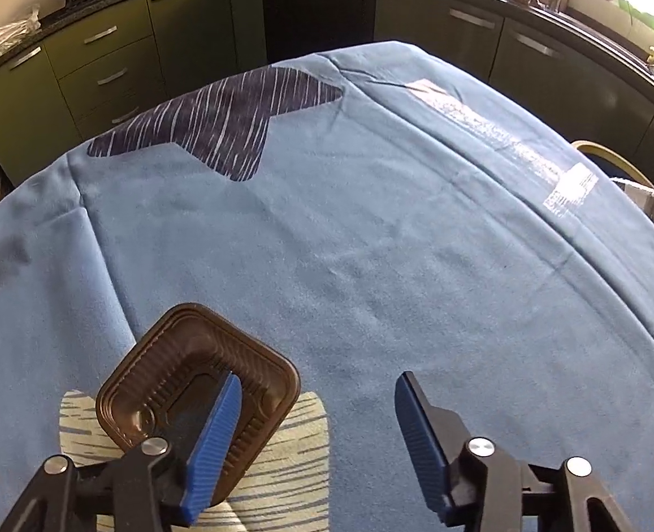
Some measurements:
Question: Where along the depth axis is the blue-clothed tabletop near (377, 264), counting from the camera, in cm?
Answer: 19

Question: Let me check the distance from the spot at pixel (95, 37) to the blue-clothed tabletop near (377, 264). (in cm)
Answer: 159

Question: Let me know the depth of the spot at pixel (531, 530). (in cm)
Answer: 11

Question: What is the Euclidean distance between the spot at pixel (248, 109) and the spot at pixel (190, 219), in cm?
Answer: 13

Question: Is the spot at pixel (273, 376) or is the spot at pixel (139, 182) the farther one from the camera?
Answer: spot at pixel (139, 182)

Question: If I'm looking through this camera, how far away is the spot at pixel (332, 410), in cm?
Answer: 15

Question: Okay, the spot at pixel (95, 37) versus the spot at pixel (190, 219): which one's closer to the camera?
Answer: spot at pixel (190, 219)

